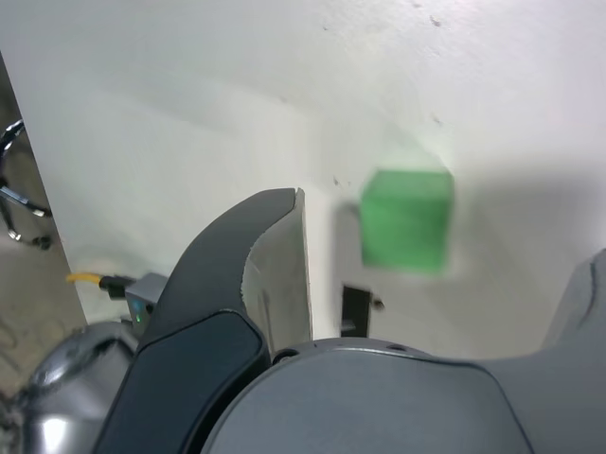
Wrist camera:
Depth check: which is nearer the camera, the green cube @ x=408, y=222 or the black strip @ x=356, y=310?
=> the green cube
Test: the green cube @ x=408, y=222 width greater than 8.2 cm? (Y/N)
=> N
